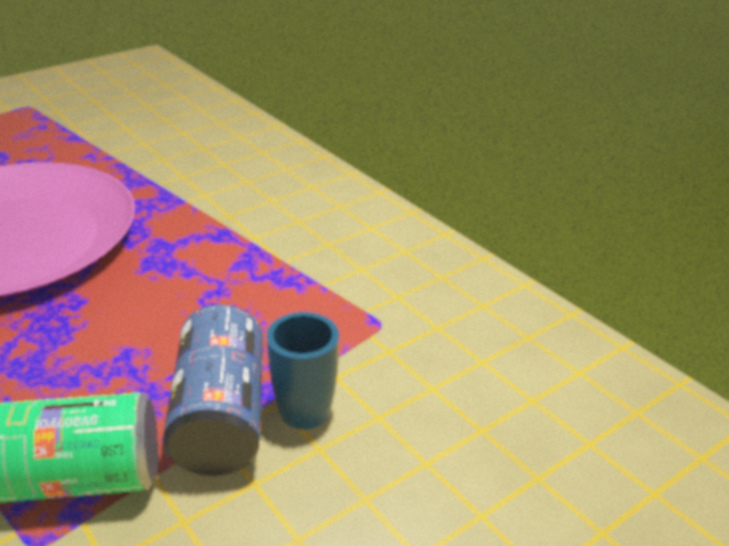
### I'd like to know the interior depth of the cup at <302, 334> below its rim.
7.4 centimeters

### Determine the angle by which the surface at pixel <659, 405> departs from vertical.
90°

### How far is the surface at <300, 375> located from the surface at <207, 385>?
6.4 centimeters

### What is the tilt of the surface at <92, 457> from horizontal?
56°

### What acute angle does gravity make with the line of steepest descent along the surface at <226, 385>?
69°

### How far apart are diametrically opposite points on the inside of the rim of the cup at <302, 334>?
4.2 centimeters

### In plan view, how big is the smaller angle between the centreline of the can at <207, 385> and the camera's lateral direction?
85°

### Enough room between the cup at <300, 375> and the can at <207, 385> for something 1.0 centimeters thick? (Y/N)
N

